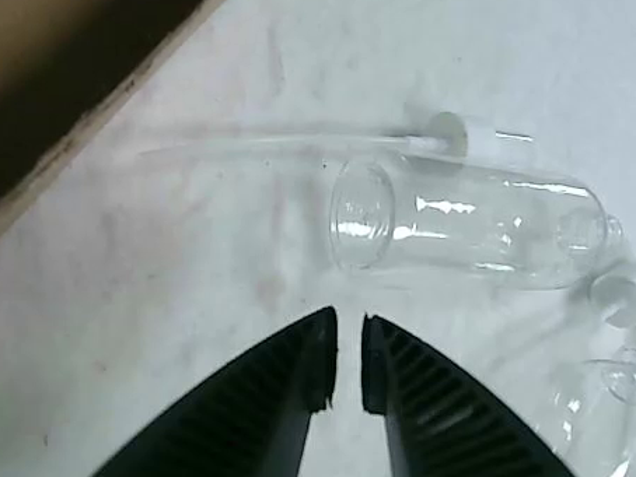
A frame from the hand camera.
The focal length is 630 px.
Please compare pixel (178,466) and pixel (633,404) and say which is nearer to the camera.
pixel (178,466)
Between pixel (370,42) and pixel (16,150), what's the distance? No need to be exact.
around 5 in
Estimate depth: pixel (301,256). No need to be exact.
around 8 in
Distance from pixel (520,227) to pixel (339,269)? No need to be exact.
around 3 in
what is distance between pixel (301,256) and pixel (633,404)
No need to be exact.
around 6 in
